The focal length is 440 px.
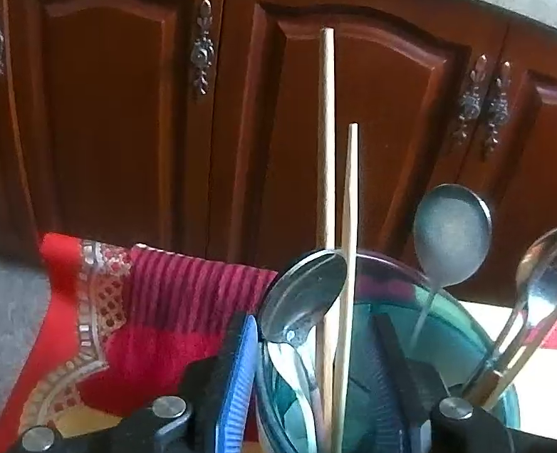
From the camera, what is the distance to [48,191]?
80.9 centimetres

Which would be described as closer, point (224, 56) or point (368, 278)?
point (368, 278)

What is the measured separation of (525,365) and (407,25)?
1.669 ft

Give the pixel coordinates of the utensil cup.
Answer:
(478, 394)

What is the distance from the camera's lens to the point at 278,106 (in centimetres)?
64.2

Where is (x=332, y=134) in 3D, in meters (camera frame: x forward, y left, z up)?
(0.166, -0.021, 0.036)

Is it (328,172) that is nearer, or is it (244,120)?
(328,172)

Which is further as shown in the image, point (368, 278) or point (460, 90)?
point (460, 90)

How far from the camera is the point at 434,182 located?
67.4 cm

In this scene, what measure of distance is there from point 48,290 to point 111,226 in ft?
0.988

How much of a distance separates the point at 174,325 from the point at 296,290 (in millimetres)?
182

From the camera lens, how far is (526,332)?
0.169 meters

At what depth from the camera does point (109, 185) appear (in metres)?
0.775

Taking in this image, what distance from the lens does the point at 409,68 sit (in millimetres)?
576

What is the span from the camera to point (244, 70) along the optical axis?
24.14 inches

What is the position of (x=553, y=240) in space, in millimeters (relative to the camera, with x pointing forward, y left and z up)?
(170, -123, -7)

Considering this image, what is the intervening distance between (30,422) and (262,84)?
531mm

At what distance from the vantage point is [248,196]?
747 mm
